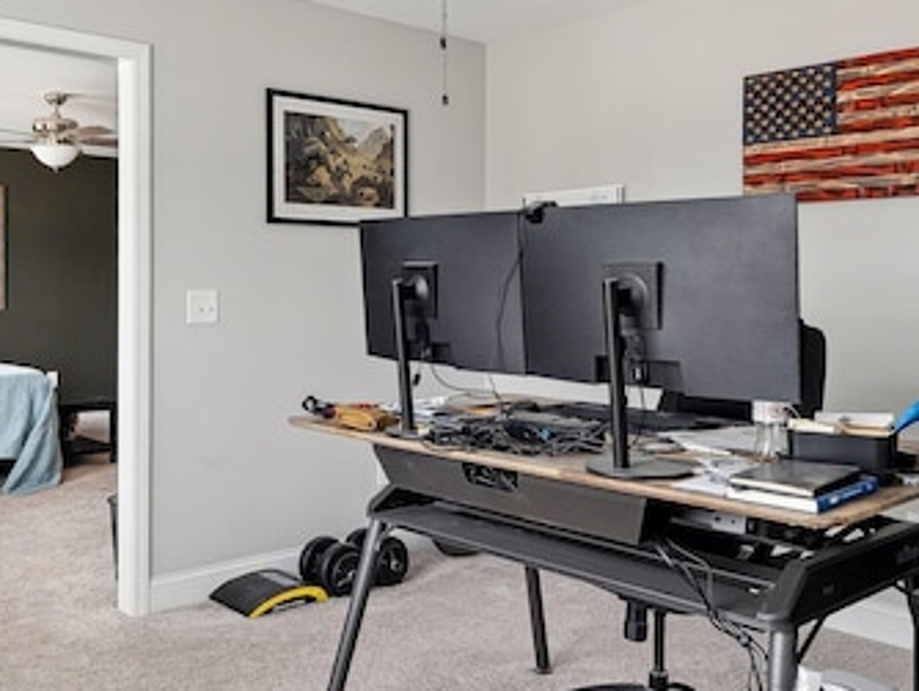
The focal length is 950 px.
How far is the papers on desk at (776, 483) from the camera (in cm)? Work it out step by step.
Opposite edges: (689, 476), (872, 493)
Actual size ≈ 30.1 cm
Apparent size = √((872 − 689)² + (493 − 476)²) = 184 px
Distance from the camera = focal length × actual size ÷ apparent size = 950 × 30.1 ÷ 184 = 155.4 cm
